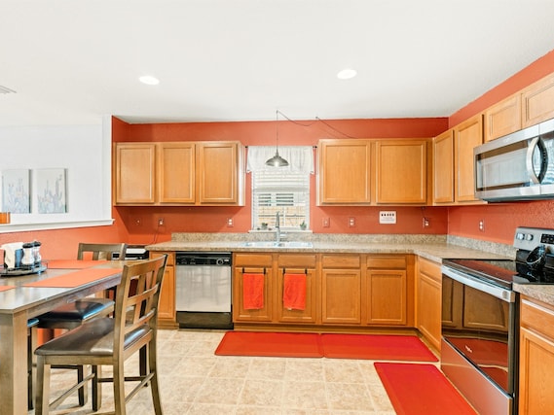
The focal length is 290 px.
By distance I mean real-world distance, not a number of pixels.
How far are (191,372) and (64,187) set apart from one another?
11.6 feet

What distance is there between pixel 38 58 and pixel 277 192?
105 inches

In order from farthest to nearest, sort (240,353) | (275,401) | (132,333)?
(240,353) > (275,401) > (132,333)

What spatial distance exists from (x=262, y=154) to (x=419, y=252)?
86.4 inches

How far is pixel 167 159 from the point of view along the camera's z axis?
364 cm

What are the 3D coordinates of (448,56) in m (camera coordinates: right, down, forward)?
(1.33, -1.17, 2.24)

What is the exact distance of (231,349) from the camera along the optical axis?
9.23 feet

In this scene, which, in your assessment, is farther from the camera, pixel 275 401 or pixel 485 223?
pixel 485 223

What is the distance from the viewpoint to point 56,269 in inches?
78.1

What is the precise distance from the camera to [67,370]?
96.8 inches

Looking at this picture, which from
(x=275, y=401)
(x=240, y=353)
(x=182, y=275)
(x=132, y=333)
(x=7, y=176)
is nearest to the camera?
(x=132, y=333)

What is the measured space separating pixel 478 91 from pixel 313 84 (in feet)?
5.50

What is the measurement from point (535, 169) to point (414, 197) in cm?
169

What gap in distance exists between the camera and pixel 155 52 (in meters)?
2.23

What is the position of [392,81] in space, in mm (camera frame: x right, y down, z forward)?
(1067, -1164, 2669)

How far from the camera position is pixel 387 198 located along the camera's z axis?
3.43 meters

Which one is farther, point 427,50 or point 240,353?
point 240,353

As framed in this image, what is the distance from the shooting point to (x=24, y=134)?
441 cm

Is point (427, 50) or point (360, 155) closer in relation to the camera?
point (427, 50)

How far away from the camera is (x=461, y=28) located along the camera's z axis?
6.17ft

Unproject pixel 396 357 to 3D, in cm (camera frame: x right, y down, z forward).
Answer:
(110, 138, 267)

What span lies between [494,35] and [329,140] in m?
1.78

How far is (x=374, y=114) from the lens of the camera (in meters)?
3.60
